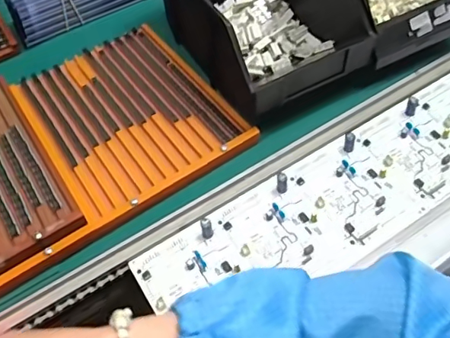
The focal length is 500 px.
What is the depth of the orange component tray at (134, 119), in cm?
53.9
